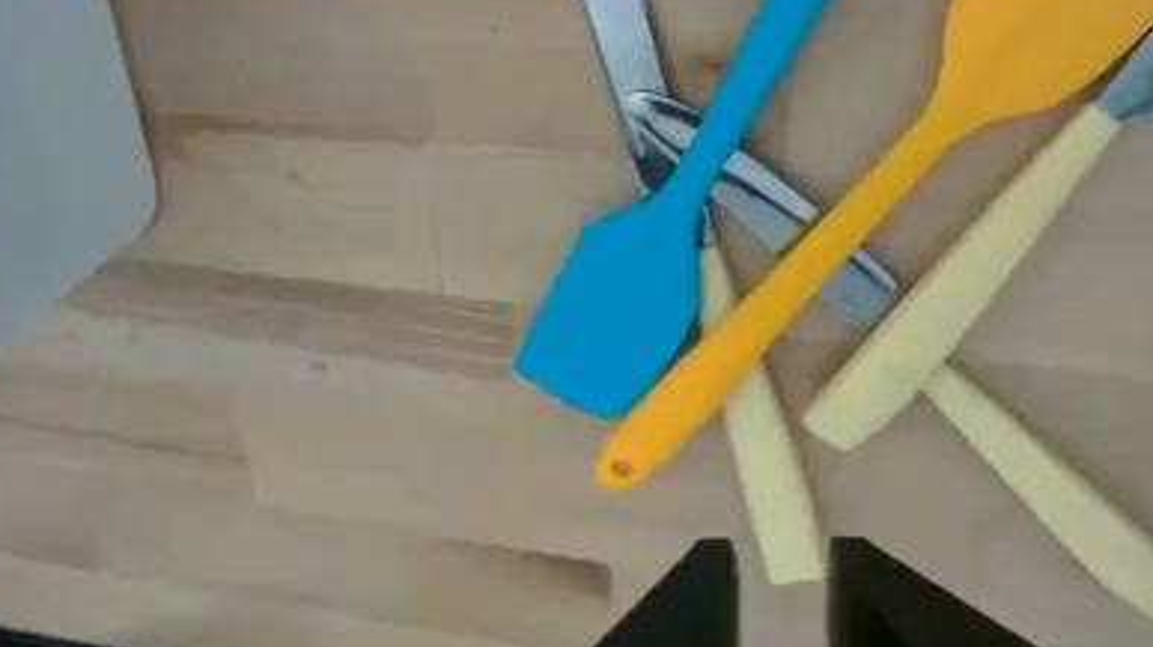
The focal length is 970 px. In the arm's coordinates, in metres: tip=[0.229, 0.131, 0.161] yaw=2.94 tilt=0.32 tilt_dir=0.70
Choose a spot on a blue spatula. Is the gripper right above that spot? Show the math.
Blue spatula: at (710, 153)
Spot straight below the gripper: (861, 112)
Error right in the picture ≈ -0.037 m
Error up in the picture ≈ -0.010 m
Picture right, in the arm's axes = (cos(yaw), sin(yaw)) = (cos(2.94), sin(2.94)) = (-0.980, 0.200)
Picture up, in the arm's axes = (-sin(yaw), cos(yaw)) = (-0.200, -0.980)
Move = error right · picture right + error up · picture up = -0.037 · (-0.980, 0.200) + (-0.010) · (-0.200, -0.980) = (0.038, 0.002) m
New position = tip + move = (0.229, 0.131) + (0.038, 0.002) = (0.267, 0.133) m
Length of the move = √(0.038² + 0.002²) = 0.038 m
Lined up (within 0.02 m)? 0.038 ≥ 0.02, so no
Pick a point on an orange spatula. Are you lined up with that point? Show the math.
Orange spatula: at (963, 90)
Spot straight below the gripper: (861, 112)
Error right in the picture ≈ 0.024 m
Error up in the picture ≈ 0.009 m
Picture right, in the arm's axes = (cos(yaw), sin(yaw)) = (cos(2.94), sin(2.94)) = (-0.980, 0.200)
Picture up, in the arm's axes = (-sin(yaw), cos(yaw)) = (-0.200, -0.980)
Move = error right · picture right + error up · picture up = 0.024 · (-0.980, 0.200) + 0.009 · (-0.200, -0.980) = (-0.025, -0.004) m
New position = tip + move = (0.229, 0.131) + (-0.025, -0.004) = (0.204, 0.127) m
Length of the move = √((-0.025)² + (-0.004)²) = 0.025 m
Lined up (within 0.02 m)? 0.025 ≥ 0.02, so no
